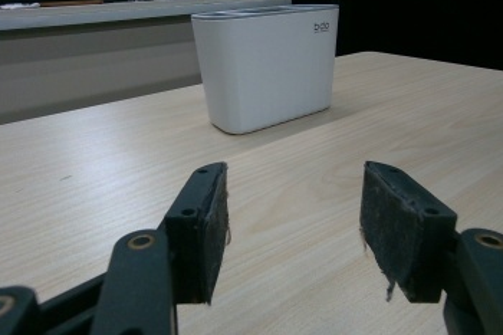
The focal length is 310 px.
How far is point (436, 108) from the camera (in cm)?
36.4
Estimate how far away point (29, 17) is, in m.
1.190
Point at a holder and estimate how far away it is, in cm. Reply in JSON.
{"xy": [268, 63], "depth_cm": 29.6}
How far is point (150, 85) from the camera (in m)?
1.582
